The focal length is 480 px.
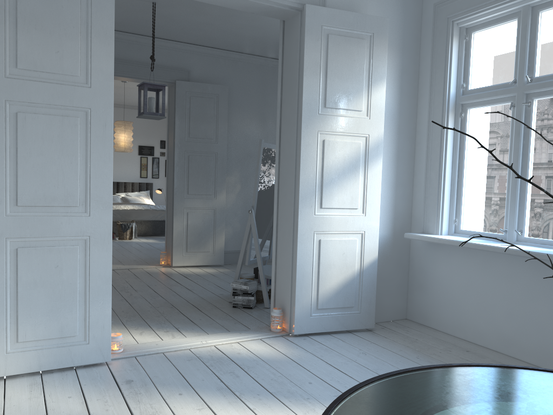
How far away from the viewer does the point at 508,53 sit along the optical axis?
331 cm

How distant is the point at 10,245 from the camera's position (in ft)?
8.35

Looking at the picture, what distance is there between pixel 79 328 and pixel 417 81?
3117 mm

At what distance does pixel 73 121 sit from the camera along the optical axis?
2.64 m

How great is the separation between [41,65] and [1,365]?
1.61 m

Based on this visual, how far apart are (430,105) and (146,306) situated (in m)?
2.89

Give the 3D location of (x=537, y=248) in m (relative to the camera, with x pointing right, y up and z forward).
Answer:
(1.64, -0.20, 3.01)

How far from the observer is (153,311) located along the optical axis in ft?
13.2

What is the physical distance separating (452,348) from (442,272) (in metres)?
0.62

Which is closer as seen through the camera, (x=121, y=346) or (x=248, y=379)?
(x=248, y=379)

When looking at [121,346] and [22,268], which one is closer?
[22,268]

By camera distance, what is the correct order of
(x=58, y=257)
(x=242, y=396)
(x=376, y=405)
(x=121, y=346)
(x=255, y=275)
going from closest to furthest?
(x=376, y=405) < (x=242, y=396) < (x=58, y=257) < (x=121, y=346) < (x=255, y=275)

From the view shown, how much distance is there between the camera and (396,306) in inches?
157

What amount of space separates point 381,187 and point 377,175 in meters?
0.26

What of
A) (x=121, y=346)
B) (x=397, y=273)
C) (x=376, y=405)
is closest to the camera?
(x=376, y=405)

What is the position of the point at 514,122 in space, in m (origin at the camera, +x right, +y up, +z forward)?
(1.60, 0.63, 3.21)

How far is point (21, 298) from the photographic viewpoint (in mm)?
2583

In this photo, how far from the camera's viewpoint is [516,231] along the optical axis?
10.5ft

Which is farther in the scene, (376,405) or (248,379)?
(248,379)

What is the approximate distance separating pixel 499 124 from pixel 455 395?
253 centimetres

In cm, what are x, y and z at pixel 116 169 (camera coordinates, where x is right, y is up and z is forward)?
(-370, 108, 1112)

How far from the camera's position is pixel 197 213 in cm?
615

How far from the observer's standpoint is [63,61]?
260 centimetres
